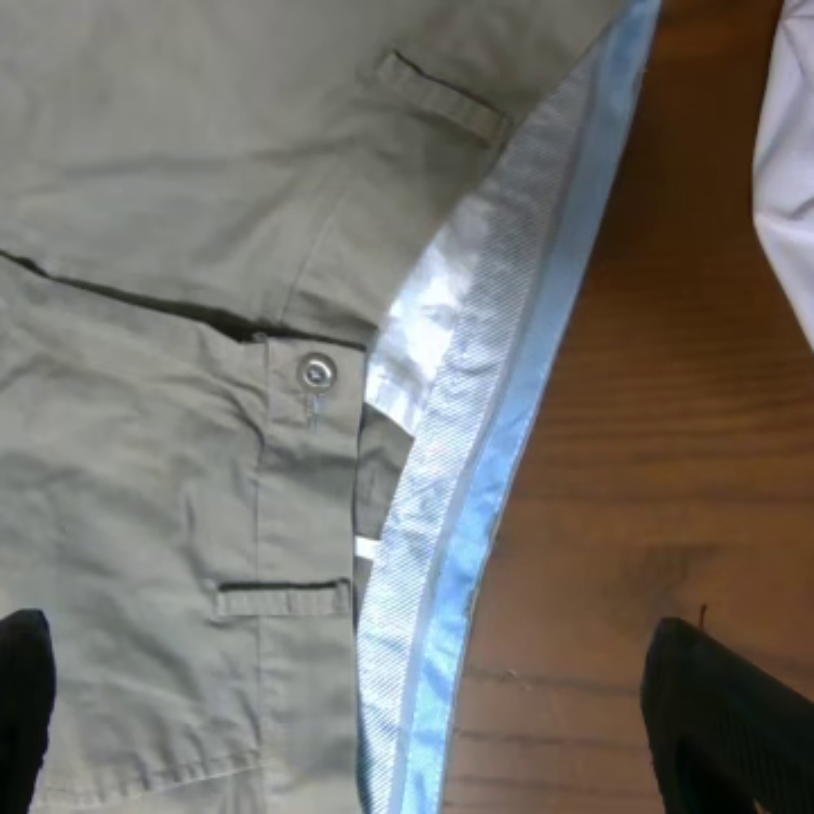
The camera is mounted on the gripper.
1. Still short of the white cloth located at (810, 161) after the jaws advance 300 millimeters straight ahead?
no
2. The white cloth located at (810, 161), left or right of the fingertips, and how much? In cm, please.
right 16.0 centimeters
